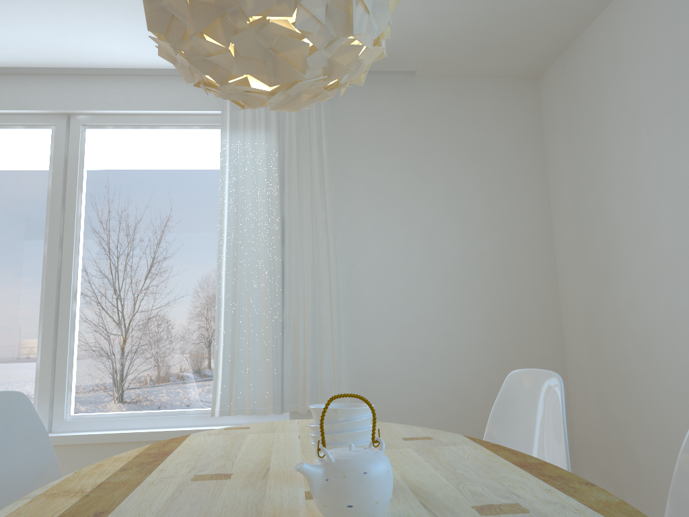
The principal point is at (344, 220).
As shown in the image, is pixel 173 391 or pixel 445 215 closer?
pixel 173 391

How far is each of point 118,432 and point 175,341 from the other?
1.90ft

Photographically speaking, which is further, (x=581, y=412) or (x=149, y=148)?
(x=149, y=148)

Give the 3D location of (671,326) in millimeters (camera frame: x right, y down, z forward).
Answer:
(1457, 471, 2651)

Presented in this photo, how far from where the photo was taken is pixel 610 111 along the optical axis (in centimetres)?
313

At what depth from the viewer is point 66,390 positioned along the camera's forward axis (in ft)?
11.4

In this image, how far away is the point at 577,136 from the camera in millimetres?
3490

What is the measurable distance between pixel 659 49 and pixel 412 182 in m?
1.58

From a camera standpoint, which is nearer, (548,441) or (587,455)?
(548,441)

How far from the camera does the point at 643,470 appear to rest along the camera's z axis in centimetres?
288

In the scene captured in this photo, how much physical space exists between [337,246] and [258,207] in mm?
531

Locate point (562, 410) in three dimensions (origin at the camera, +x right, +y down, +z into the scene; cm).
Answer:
(73, 64, 200)

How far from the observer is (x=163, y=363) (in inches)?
140

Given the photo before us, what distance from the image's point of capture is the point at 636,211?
2.91 m

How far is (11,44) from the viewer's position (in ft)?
11.0

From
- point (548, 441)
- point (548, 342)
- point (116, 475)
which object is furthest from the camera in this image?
point (548, 342)

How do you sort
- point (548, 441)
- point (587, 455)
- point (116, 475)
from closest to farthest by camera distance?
point (116, 475) < point (548, 441) < point (587, 455)

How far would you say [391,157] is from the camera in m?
3.83

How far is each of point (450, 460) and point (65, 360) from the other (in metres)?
2.75

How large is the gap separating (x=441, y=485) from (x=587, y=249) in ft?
8.15

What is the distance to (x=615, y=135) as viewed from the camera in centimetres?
308

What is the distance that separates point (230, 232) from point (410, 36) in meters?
1.55

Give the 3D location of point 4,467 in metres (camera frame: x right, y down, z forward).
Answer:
(-1.06, 0.77, 1.85)
